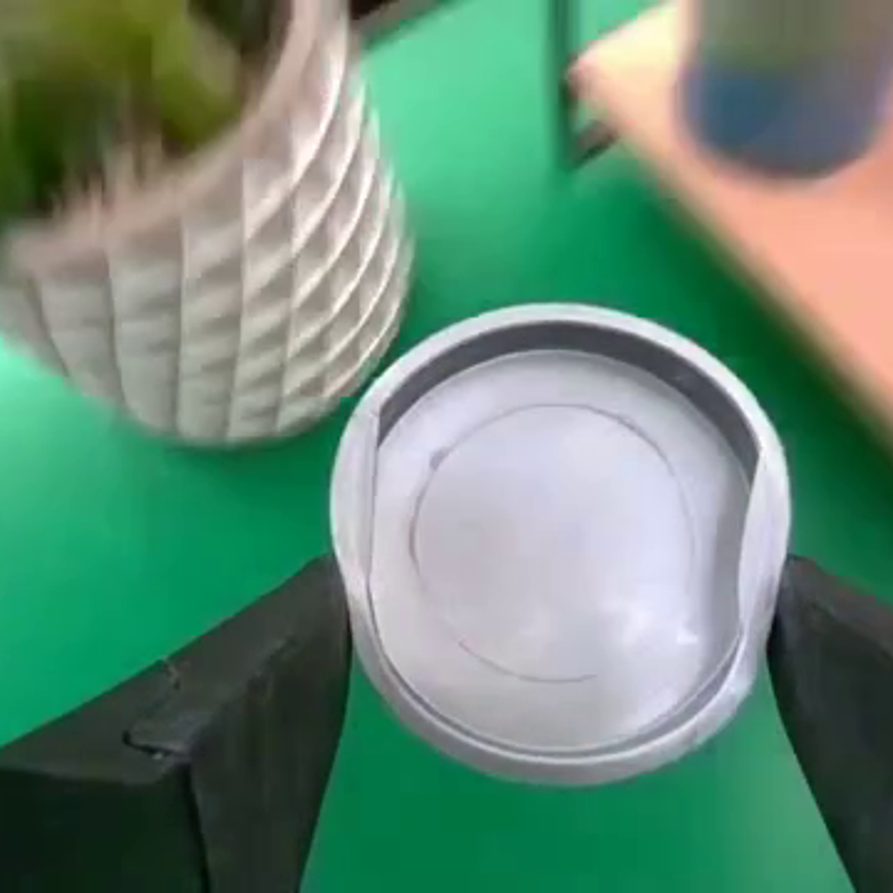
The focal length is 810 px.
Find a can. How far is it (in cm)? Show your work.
Location: (551, 571)
Endpoints: (560, 306), (560, 785)
Span in pixels = 785 − 306 = 479 px
True span ≈ 6.3 cm
Depth = focal length × true span / span in pixels = 810 × 6.3 / 479 = 10.7 cm
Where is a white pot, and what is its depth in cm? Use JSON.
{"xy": [222, 274], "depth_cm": 20.4}
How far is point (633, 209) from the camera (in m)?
0.301
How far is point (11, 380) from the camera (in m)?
0.303
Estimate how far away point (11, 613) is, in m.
0.270
